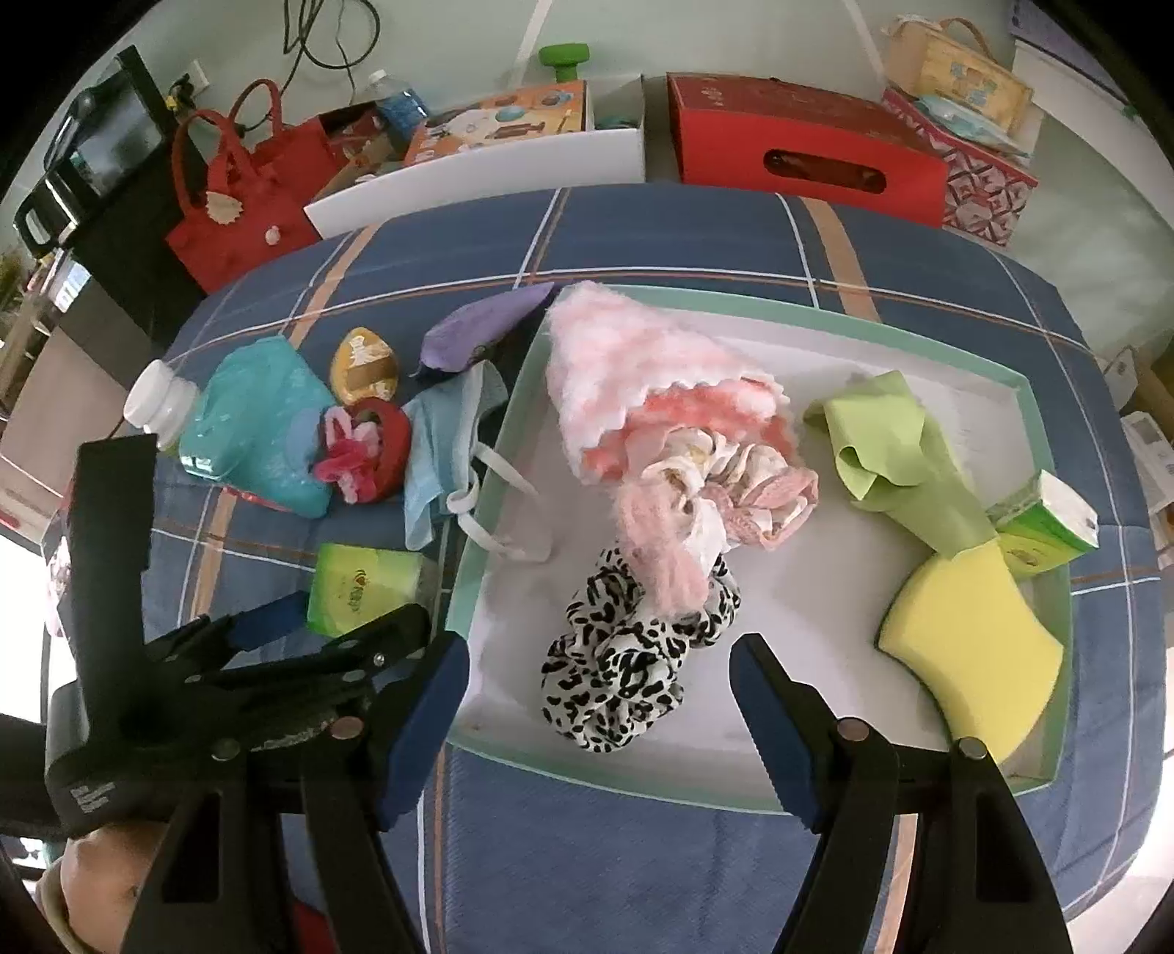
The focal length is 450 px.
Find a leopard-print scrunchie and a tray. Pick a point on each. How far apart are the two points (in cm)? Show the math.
Leopard-print scrunchie: pixel (609, 677), depth ≈ 14.6 cm
Tray: pixel (698, 756), depth ≈ 16.3 cm
Gap across the image ≈ 5.8 cm
Depth gap = 16.3 - 14.6 = 1.7 cm
Total distance = √(gap across the image² + depth gap²) = √(5.8² + 1.7²) = 6.0 cm
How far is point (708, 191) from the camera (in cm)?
31.0
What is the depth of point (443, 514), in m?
0.21
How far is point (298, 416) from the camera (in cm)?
19.4
